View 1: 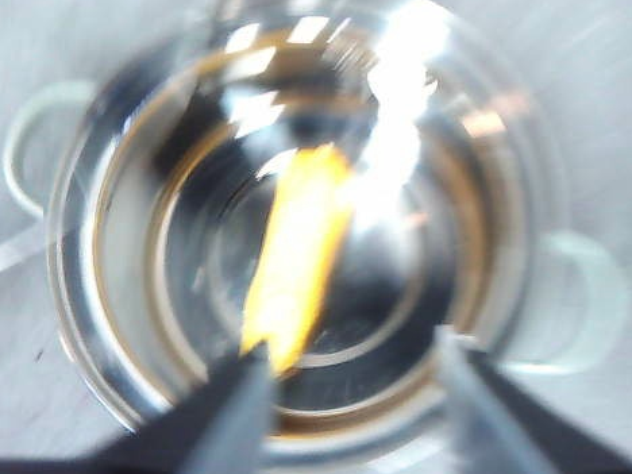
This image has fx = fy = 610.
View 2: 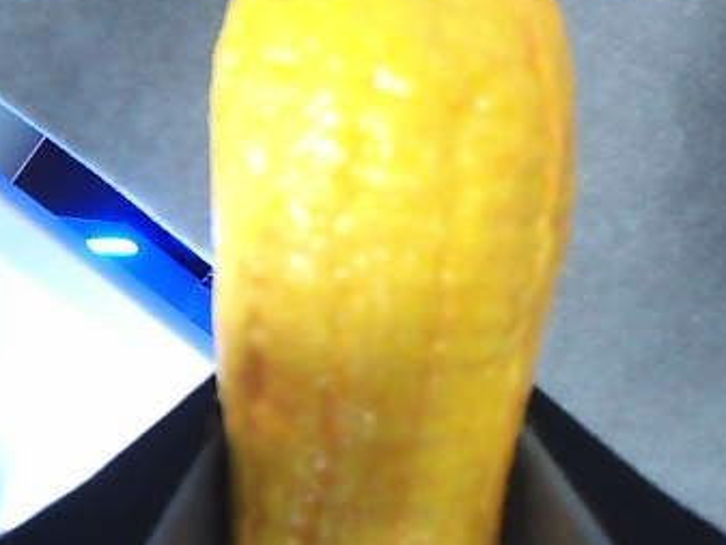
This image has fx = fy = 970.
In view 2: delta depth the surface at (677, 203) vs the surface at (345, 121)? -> By about 23 cm.
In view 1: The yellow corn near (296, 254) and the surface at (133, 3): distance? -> Estimated: 27 cm.
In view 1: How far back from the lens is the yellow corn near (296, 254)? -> Somewhere near 33 cm.
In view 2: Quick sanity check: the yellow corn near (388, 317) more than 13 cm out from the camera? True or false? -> false
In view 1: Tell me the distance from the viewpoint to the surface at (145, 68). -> The depth is 34 cm.
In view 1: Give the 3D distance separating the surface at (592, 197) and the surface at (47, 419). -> ~40 cm
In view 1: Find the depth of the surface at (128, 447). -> It's 7 cm away.
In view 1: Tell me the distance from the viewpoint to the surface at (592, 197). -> The surface at (592, 197) sits about 42 cm away.
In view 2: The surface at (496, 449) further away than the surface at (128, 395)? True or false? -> false
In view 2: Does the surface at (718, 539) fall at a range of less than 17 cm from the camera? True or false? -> true
